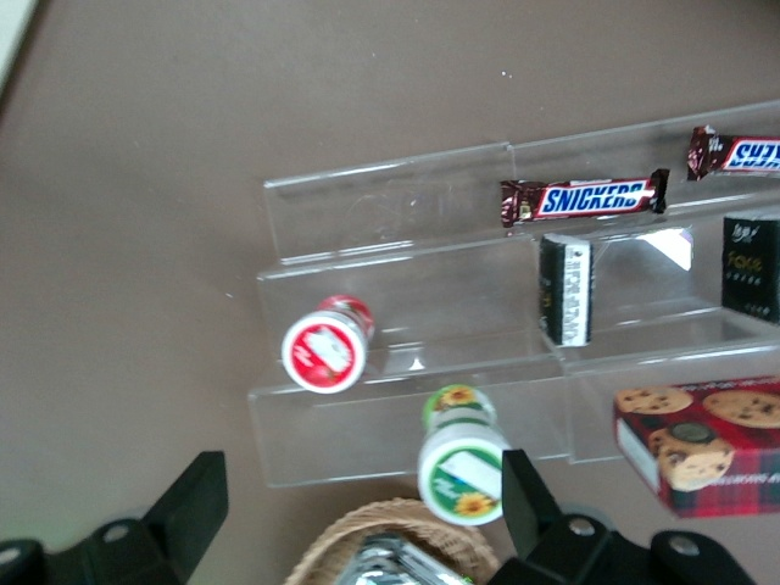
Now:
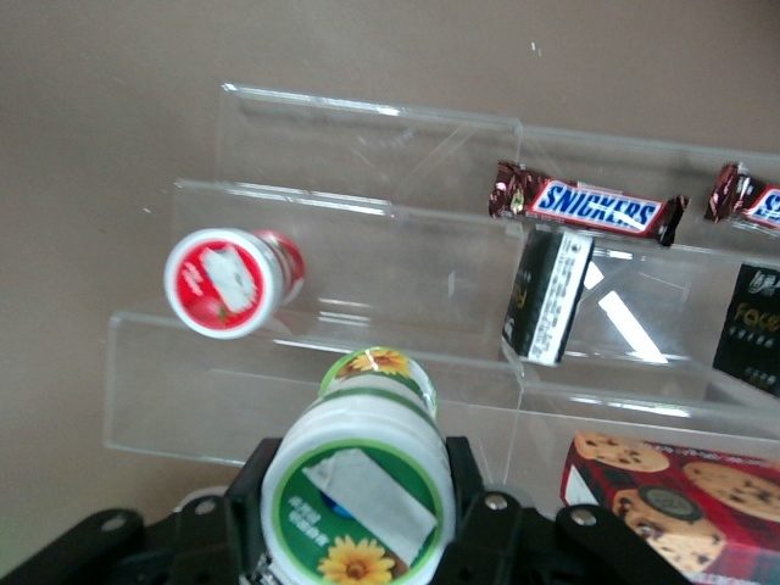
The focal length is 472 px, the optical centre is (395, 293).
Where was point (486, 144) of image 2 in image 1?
[486, 167]
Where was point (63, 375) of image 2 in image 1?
[203, 440]
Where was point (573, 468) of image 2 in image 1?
[620, 419]
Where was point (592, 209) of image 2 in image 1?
[589, 200]
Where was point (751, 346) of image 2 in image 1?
[745, 286]
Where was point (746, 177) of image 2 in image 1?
[715, 136]
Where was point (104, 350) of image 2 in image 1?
[227, 413]
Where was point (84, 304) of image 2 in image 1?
[203, 381]
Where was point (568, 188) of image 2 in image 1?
[564, 189]
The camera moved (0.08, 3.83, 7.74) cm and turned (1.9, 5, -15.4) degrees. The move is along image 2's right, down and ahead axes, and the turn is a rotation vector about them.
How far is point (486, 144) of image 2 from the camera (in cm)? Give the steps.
In image 1: (486, 167)
Lens distortion: small
With the camera's turn undone = (486, 167) rotated by (-1.9, -5, 15.4) degrees = (471, 208)
Shift in y = 208 − 144 = 64 px
Pixels from centre = 208 − 293 = -85 px
Depth = (focal length × move down − pixels from centre × move ahead) / shift = (472 × 3.83 − (-85) × 7.74) / 64 = (1807.76 − (-657.9)) / 64 = 2465.66 / 64 = 38.5 cm
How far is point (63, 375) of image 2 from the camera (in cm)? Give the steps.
In image 1: (203, 440)
Lens distortion: small
With the camera's turn undone = (203, 440) rotated by (-1.9, -5, 15.4) degrees = (115, 399)
Shift in x = 115 − 63 = 52 px
Pixels from centre = 115 − 395 = -280 px
Depth = (focal length × move right − pixels from centre × move ahead) / shift = (472 × 0.08 − (-280) × 7.74) / 52 = (37.76 − (-2167.2)) / 52 = 2204.96 / 52 = 42.4 cm
